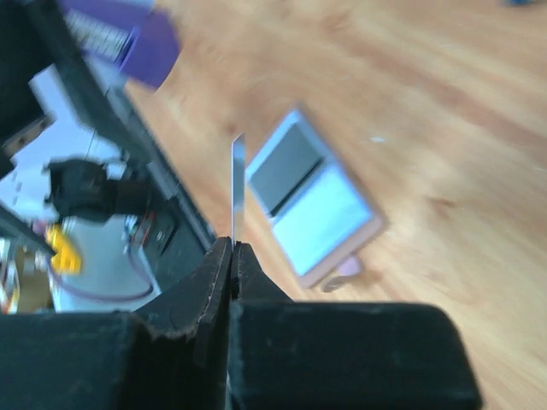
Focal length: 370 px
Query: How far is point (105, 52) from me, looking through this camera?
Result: 20.6 inches
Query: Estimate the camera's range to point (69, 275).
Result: 33.0 inches
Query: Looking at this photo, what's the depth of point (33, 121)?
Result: 10.1 inches
